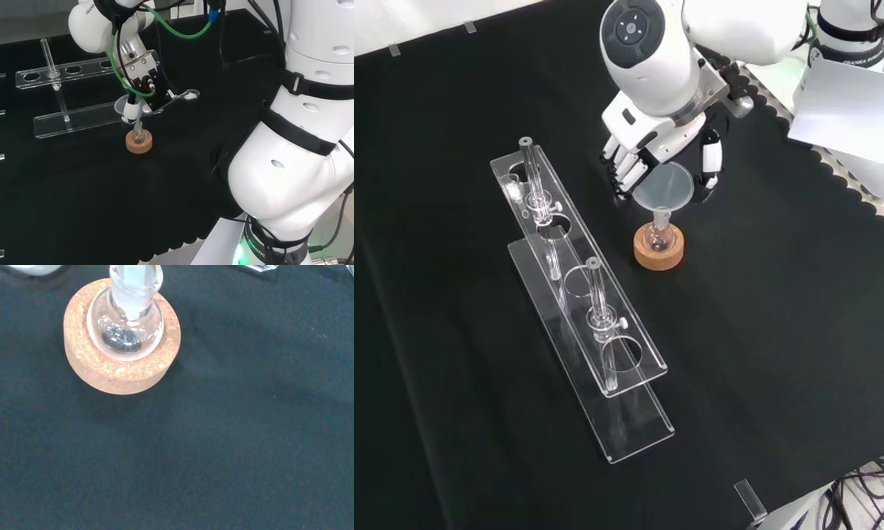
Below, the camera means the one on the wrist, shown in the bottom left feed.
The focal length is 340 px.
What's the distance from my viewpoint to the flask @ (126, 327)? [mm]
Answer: Roughly 211 mm
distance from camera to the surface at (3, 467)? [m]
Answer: Roughly 0.205 m
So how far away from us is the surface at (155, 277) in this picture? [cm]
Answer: Roughly 18.0 cm
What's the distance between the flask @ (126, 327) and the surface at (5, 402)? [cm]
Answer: Roughly 9.1 cm
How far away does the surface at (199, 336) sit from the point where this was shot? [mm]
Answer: Roughly 277 mm
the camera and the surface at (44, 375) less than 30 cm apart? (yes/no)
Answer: Yes
